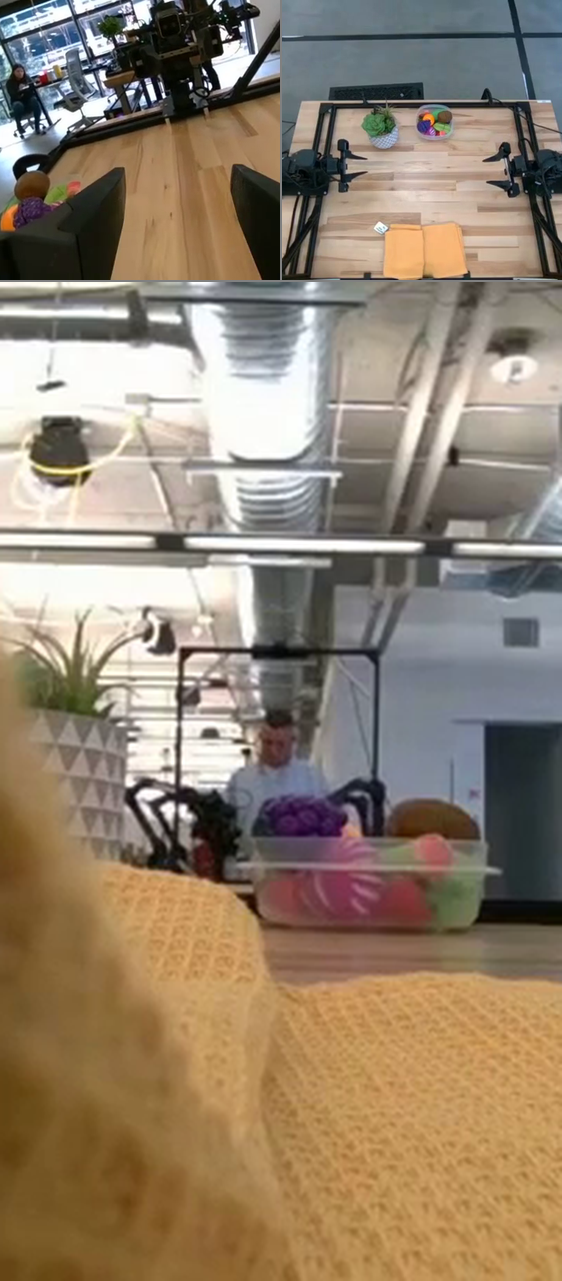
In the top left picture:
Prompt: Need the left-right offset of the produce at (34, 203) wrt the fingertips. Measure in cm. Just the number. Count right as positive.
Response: -16.4

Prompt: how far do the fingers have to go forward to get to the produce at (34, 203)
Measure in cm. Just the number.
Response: 20.8

